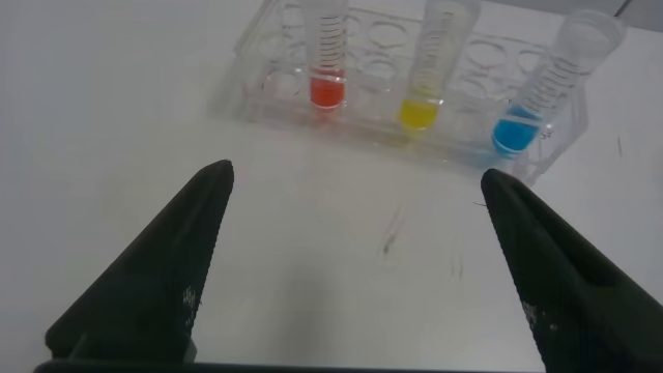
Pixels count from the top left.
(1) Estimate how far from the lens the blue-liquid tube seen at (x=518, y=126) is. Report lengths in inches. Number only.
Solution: 9.4
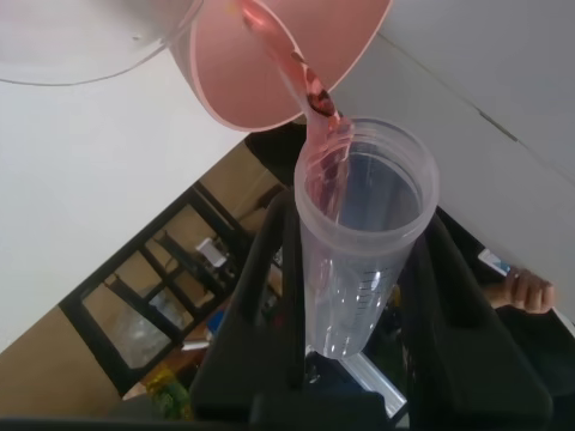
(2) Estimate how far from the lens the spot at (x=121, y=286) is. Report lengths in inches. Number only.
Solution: 37.5
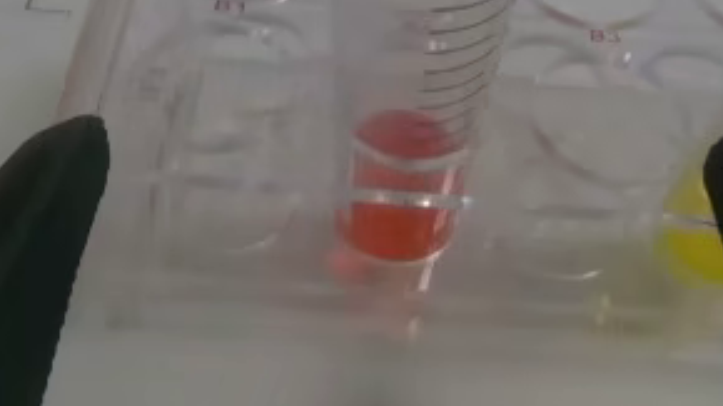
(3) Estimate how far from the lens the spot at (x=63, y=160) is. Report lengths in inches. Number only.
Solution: 4.1
